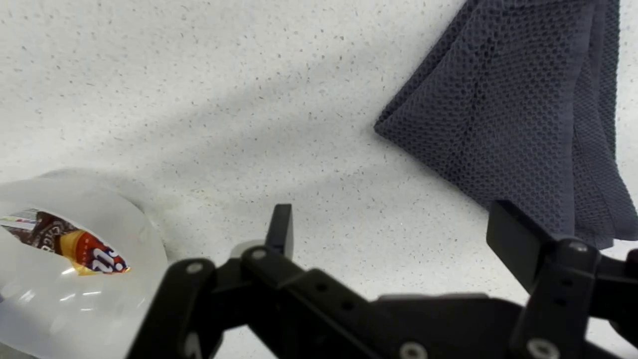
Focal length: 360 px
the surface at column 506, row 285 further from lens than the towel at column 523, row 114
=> yes
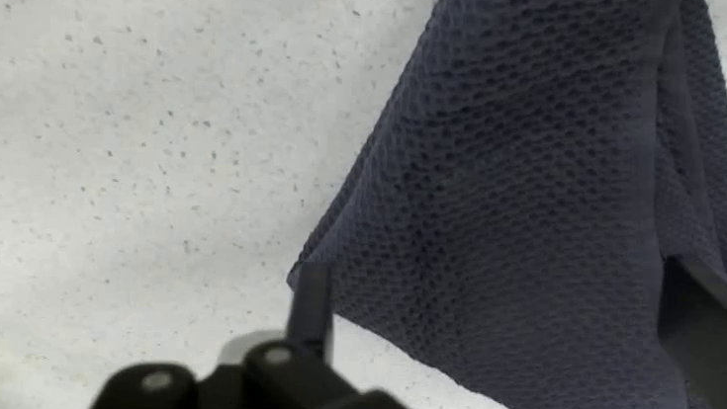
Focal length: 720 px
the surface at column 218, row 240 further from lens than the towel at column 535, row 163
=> yes
